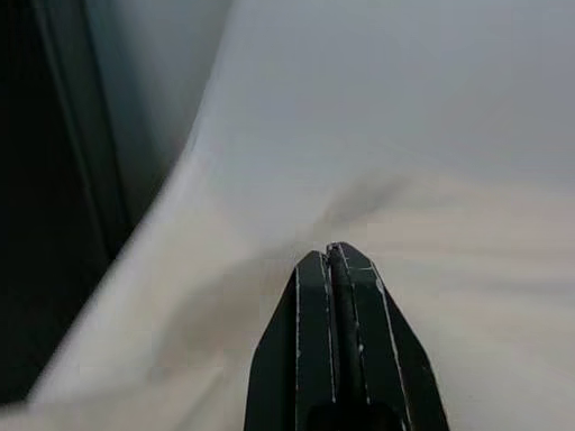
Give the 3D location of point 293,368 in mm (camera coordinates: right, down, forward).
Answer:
(1, 23, 70)

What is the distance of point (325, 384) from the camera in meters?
0.067

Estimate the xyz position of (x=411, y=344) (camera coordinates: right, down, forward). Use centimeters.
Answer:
(2.1, 2.1, 7.6)

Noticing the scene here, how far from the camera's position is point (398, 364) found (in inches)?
2.84

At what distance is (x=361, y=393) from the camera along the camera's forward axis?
0.066 m

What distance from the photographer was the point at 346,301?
80 mm

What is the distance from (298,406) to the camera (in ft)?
0.215

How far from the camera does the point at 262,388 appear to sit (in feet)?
0.227

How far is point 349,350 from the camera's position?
7.4cm

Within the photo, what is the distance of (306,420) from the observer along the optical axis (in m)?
0.064

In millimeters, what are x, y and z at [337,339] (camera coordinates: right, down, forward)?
(8, 21, 76)

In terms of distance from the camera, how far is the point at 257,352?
0.074 m
